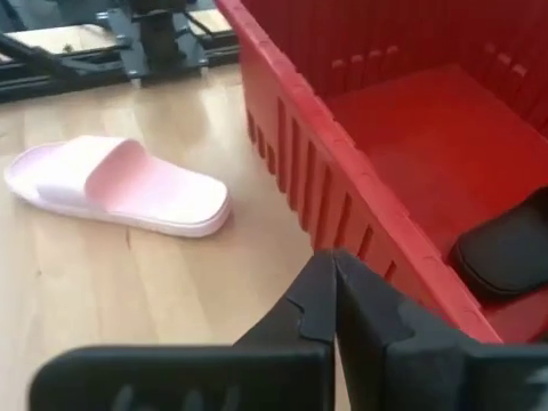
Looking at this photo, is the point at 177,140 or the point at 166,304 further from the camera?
the point at 177,140

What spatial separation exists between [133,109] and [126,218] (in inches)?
8.26

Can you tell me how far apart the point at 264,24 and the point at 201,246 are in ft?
0.885

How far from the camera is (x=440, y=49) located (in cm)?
59.3

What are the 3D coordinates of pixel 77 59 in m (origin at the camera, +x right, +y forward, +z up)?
(-0.299, 0.586, 0.222)

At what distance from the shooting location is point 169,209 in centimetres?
41.8

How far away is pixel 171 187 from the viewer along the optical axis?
1.431 ft

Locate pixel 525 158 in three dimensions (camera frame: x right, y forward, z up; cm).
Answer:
(36.2, 50.3, 6.8)

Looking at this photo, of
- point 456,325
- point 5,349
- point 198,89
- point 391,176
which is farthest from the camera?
point 198,89

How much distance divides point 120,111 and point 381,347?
56.7 centimetres

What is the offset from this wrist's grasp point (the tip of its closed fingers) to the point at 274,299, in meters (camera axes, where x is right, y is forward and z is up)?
(-0.018, 0.279, -0.080)

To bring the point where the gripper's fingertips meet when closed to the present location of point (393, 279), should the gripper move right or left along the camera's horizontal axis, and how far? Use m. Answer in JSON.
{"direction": "right", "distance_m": 0.057}

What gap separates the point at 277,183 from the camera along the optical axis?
46.4cm

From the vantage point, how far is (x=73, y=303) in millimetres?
379

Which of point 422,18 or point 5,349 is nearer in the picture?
point 5,349

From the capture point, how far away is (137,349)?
3.7 cm

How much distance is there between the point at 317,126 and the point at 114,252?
277mm

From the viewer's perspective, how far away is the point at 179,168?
0.455 metres

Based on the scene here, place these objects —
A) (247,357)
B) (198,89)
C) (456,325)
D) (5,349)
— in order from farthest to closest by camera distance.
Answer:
(198,89)
(5,349)
(456,325)
(247,357)

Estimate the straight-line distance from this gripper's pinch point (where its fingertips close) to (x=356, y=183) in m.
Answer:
0.126

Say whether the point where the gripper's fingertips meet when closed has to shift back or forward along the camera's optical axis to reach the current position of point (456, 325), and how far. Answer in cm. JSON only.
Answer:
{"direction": "forward", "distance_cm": 6.5}

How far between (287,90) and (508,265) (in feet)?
0.979

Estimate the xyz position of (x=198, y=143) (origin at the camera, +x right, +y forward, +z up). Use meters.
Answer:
(-0.103, 0.519, 0.085)

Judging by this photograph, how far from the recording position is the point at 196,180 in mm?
441

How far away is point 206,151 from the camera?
0.509 meters

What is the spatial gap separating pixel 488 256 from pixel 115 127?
19.71 inches
